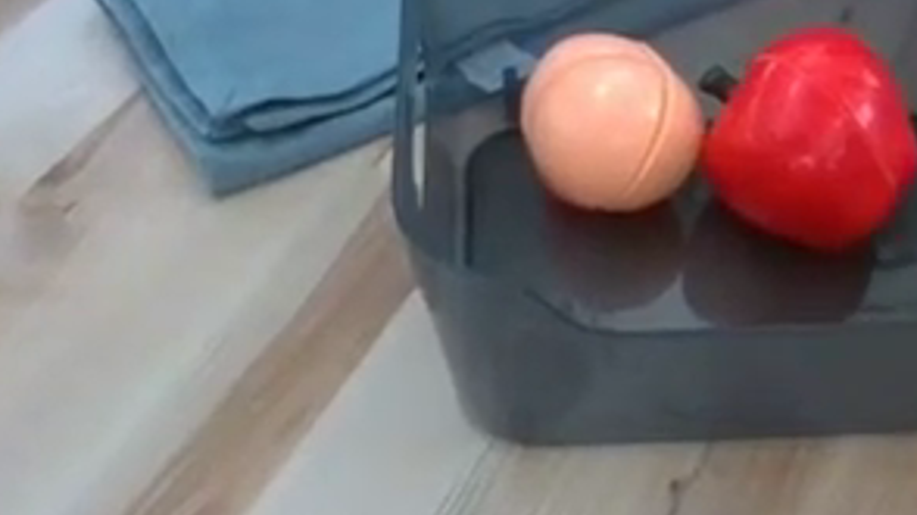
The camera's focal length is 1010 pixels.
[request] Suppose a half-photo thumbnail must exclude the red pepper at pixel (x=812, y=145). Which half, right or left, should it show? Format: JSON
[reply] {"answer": "left"}
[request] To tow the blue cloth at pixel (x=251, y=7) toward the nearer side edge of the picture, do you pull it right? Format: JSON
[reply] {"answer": "no"}
